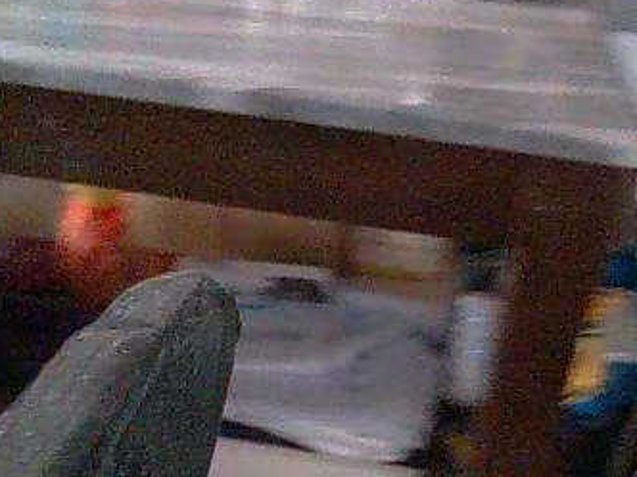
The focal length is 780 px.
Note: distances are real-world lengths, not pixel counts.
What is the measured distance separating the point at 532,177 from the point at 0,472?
0.396m

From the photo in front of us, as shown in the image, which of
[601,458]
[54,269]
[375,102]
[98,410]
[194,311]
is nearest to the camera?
[98,410]

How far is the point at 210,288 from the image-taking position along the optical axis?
0.097 metres

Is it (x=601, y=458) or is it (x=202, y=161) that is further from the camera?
(x=601, y=458)

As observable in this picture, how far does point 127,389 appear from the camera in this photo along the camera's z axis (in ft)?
0.235

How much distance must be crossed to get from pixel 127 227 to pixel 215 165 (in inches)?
23.34

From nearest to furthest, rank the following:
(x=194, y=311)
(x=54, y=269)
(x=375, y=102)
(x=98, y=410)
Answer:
1. (x=98, y=410)
2. (x=194, y=311)
3. (x=375, y=102)
4. (x=54, y=269)

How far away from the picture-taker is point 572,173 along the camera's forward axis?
1.375ft

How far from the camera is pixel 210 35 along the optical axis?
52.3 cm

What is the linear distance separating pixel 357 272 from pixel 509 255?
21.40 inches

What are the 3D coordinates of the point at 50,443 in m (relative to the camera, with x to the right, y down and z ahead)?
(-0.021, 0.017, 0.065)

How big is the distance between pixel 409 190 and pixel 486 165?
0.161 feet

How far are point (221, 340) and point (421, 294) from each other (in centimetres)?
90.7

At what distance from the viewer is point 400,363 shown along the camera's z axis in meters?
0.896

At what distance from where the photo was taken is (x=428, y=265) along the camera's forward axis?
0.990 meters

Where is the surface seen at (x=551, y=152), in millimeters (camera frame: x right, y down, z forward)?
(126, -47, 414)

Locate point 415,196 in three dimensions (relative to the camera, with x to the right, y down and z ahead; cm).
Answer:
(5.7, -2.5, 45.9)

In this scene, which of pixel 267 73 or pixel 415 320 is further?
pixel 415 320

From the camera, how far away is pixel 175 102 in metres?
0.450

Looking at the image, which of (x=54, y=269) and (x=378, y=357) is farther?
(x=54, y=269)

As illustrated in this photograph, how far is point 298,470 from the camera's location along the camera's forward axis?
853 mm

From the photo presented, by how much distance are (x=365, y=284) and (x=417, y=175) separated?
1.819 feet

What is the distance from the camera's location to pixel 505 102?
0.441 meters
